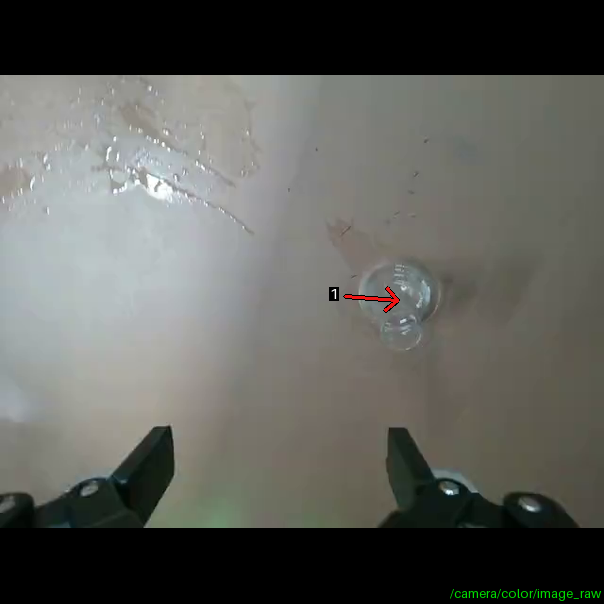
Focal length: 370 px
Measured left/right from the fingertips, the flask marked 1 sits 12.3 cm right.
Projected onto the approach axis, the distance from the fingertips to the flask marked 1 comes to 29.9 cm.
